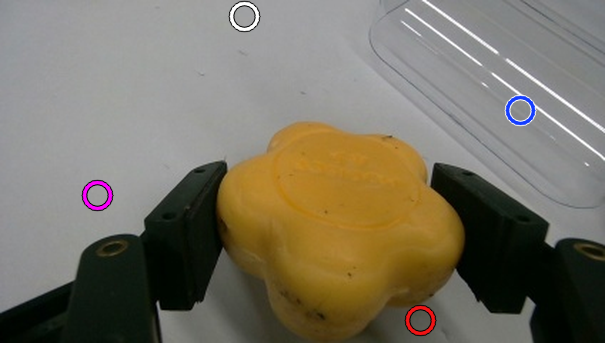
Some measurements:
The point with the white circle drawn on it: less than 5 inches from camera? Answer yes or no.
no

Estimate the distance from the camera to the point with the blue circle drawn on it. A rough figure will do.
approx. 6 inches

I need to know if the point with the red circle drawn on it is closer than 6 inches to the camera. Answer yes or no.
yes

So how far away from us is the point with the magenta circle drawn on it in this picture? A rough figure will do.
approx. 5 inches

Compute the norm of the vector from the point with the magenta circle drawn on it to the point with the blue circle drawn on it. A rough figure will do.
approx. 7 inches

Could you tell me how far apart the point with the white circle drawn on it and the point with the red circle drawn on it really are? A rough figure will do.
approx. 6 inches

